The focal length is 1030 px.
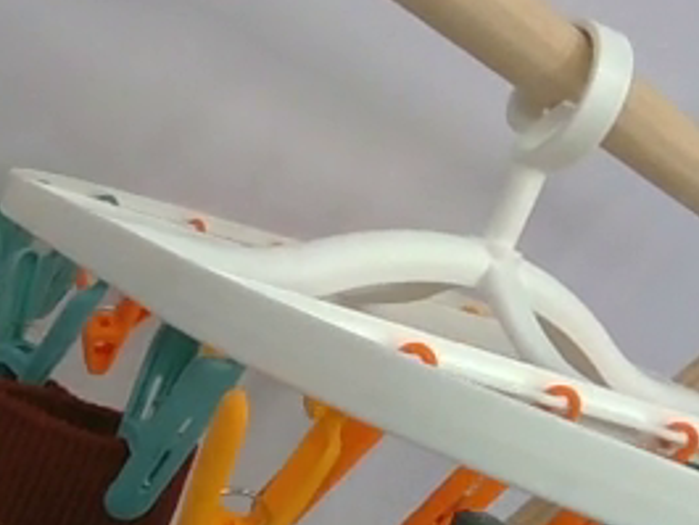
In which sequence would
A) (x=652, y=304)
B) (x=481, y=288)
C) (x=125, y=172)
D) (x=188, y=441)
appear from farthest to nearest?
(x=652, y=304) → (x=125, y=172) → (x=481, y=288) → (x=188, y=441)

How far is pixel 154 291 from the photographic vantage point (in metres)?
0.255

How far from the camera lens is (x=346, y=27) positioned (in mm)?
534

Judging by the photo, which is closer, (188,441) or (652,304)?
(188,441)

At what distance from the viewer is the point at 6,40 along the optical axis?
18.51 inches

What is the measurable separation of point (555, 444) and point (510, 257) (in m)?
0.210

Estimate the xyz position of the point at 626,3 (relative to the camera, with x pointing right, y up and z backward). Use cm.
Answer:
(14.2, 13.3, -59.4)

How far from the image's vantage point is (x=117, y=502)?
0.278 meters

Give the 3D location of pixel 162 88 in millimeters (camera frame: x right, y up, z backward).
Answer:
(-93, 85, -514)

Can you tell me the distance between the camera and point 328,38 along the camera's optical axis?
21.02 inches

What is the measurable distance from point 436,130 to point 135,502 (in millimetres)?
360

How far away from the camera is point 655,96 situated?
429mm

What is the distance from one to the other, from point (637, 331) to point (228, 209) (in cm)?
34.5

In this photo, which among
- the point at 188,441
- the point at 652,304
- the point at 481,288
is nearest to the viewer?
the point at 188,441

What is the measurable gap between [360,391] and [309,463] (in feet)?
0.060

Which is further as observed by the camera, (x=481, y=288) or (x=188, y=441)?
(x=481, y=288)

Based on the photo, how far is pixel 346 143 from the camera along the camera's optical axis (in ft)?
1.893

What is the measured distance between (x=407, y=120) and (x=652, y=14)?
14.3 centimetres

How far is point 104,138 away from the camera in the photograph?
51.8cm

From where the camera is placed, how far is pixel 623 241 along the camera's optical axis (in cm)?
70.5

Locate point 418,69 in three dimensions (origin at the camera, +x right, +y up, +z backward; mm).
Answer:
(33, 98, -565)

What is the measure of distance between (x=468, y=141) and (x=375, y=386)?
1.324 feet
